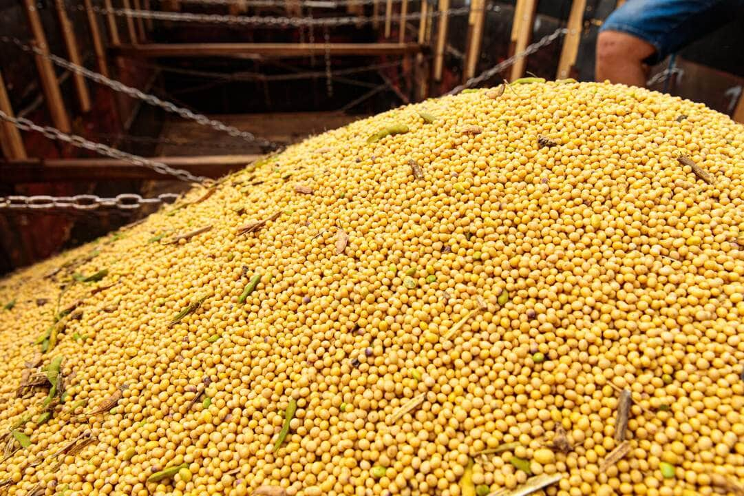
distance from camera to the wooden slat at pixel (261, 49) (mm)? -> 3748 millimeters
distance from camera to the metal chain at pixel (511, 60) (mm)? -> 2462 millimeters
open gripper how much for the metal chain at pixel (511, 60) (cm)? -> 3.3 centimeters
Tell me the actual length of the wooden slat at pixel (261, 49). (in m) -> 1.990 meters
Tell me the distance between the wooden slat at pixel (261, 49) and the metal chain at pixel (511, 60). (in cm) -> 186.7 centimeters
